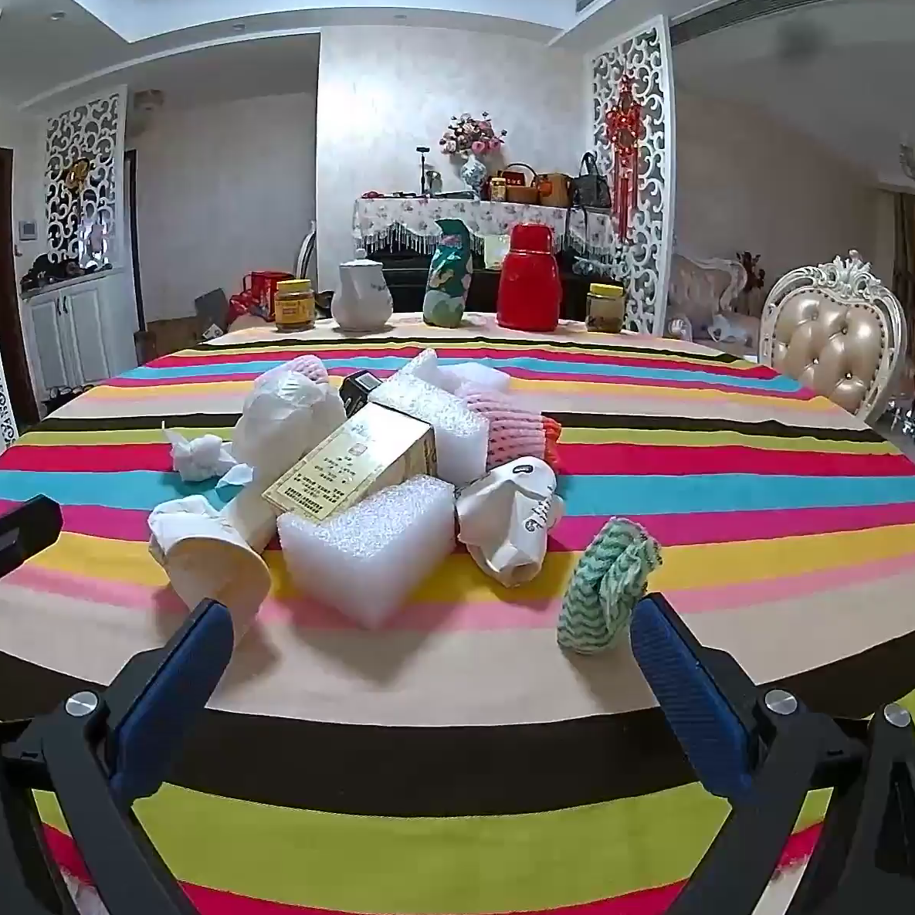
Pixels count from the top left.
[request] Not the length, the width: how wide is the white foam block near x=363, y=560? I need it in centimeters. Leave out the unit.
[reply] 6.0
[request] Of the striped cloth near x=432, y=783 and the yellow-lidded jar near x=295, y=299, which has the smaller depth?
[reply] striped cloth
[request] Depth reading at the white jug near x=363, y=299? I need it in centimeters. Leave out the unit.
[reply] 88.9
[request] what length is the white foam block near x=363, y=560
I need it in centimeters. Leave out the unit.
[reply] 9.5
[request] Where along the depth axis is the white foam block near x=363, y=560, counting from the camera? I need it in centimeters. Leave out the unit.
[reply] 21.9
